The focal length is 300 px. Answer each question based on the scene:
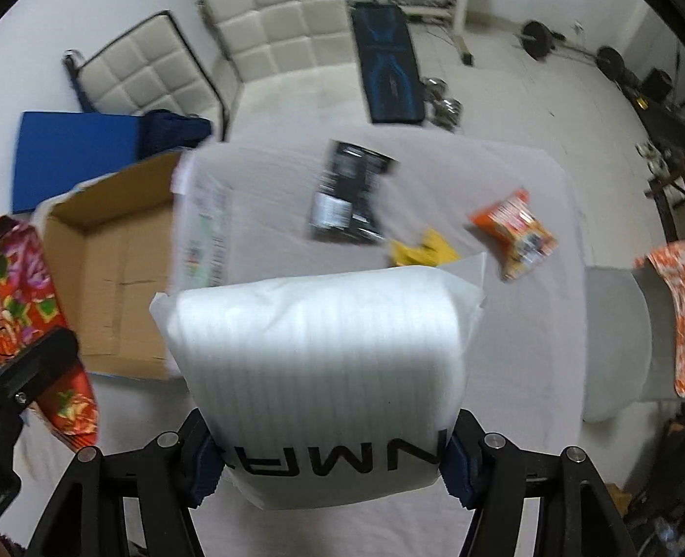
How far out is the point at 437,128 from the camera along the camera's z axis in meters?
1.209

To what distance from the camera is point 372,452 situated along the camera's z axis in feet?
0.257

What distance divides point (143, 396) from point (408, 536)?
1.437ft

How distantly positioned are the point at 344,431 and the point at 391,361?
0.081 feet

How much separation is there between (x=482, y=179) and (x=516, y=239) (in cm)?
9.7

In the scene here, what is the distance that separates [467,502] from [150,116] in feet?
3.727

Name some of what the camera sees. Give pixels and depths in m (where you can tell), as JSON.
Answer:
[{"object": "black packet", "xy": [349, 191], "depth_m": 0.357}, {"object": "orange panda bag", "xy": [516, 230], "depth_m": 0.323}, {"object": "white puffy packet", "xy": [323, 360], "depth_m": 0.073}, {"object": "white-clothed table", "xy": [503, 340], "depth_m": 0.322}, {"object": "floral bag", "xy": [15, 306]}, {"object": "yellow bag", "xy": [423, 252], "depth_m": 0.332}]

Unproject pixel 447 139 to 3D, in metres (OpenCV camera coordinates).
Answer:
(0.150, -0.200, 0.378)

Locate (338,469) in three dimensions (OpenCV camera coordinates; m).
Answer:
(-0.001, 0.059, 0.080)

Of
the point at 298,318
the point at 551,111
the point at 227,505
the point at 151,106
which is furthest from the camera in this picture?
the point at 551,111

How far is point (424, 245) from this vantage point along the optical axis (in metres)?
0.344

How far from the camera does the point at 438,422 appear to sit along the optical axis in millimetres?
77

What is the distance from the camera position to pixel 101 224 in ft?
1.392

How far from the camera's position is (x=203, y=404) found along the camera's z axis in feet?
0.244

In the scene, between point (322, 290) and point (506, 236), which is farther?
point (506, 236)

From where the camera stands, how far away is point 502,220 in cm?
32.6

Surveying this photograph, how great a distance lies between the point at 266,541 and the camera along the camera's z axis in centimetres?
29.9

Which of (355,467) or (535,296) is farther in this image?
(535,296)
